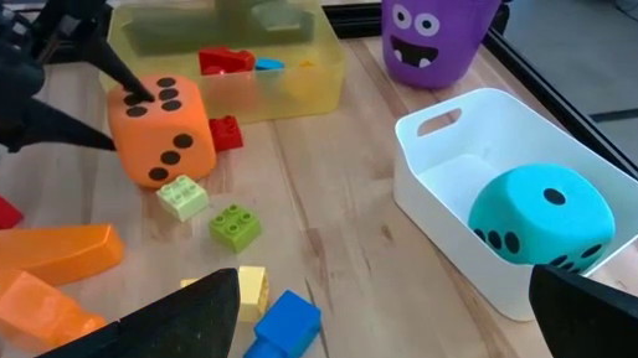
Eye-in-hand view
Could a small leftward step, from the camera's view, help line the gripper up with the teal die at pixel <541, 221>?
Options: yes | no
Answer: no
When packing items in order from the camera's right side to its left side, would the gripper be packed before the orange die at pixel <161, 128>?
Options: yes | no
Answer: yes
Suppose the small blue block at pixel <288, 327> and the teal die at pixel <541, 221> switched positions. On which side of the small blue block at pixel <288, 327> would the teal die at pixel <541, 221> then be, right or left?
Options: right | left
Answer: left
If the photo were rotated 90 degrees clockwise, which would be further right: the small blue block at pixel <288, 327> or the teal die at pixel <541, 221>?
Options: the teal die | the small blue block
Answer: the teal die
